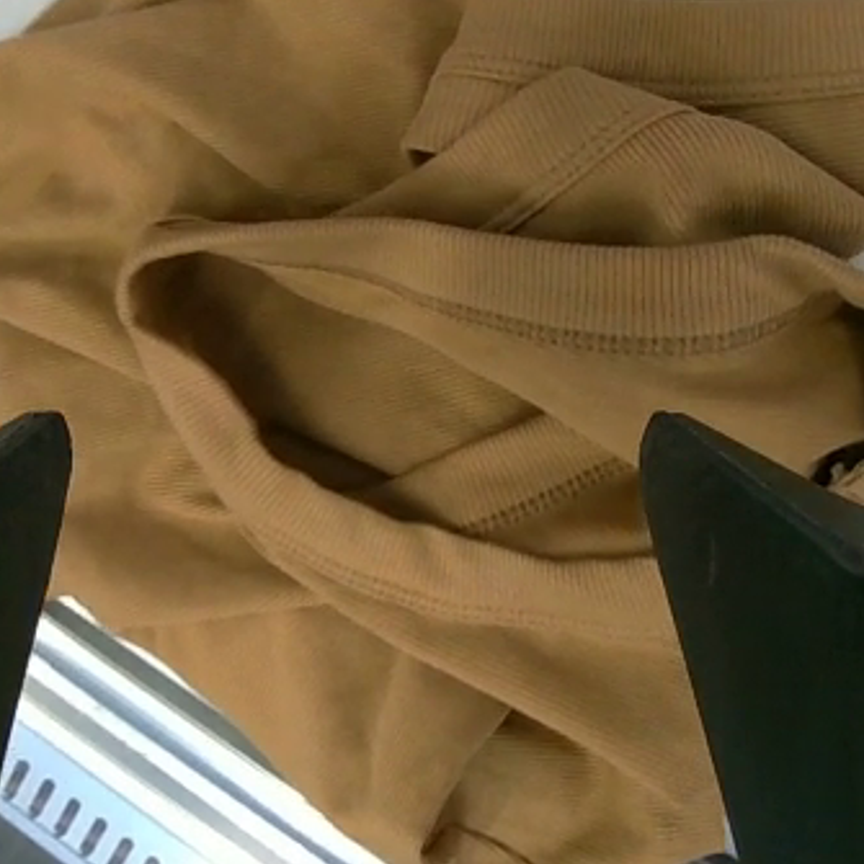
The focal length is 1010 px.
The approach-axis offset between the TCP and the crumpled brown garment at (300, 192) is 10.4cm.
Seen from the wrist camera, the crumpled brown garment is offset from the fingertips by 1.4cm left.
